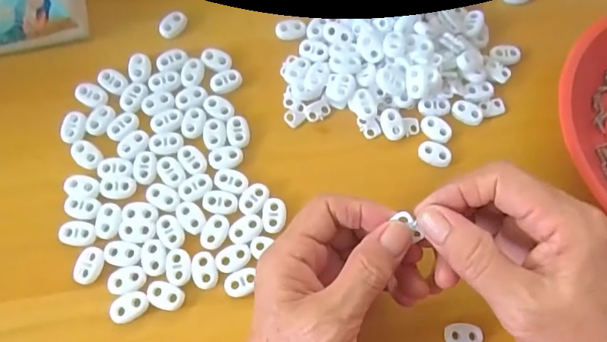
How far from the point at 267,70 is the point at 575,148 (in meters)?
0.21

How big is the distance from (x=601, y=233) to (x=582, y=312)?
0.114 ft

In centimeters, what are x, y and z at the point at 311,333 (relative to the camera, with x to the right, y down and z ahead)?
(0.4, 7.5, 21.9)

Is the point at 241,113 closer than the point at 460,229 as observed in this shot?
No

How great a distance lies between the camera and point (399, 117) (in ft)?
1.08

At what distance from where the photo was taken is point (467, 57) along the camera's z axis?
1.093ft

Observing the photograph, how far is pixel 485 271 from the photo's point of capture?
0.22 metres

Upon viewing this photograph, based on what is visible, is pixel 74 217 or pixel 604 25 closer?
pixel 74 217

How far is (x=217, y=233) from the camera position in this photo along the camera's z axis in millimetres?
302

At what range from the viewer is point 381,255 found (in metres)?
0.24

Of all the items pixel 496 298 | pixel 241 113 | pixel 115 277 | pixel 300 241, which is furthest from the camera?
pixel 241 113

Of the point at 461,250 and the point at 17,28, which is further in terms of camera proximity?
the point at 17,28

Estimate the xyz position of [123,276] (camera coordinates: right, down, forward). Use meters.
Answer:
(-0.110, 0.064, 0.289)

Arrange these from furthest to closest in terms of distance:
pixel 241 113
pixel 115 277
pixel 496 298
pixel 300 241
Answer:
pixel 241 113 → pixel 115 277 → pixel 300 241 → pixel 496 298

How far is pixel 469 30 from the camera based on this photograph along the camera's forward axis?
1.146 ft

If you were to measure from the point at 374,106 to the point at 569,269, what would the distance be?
6.38 inches

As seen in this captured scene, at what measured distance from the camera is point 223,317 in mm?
288

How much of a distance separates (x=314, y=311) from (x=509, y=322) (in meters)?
0.09

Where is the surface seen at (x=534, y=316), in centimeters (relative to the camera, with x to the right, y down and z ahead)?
(10.0, 6.3, 20.6)

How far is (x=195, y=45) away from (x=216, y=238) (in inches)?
5.62

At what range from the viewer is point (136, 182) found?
0.31m

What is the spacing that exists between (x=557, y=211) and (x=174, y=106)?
24.0 centimetres

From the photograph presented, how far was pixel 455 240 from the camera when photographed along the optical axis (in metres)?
0.23
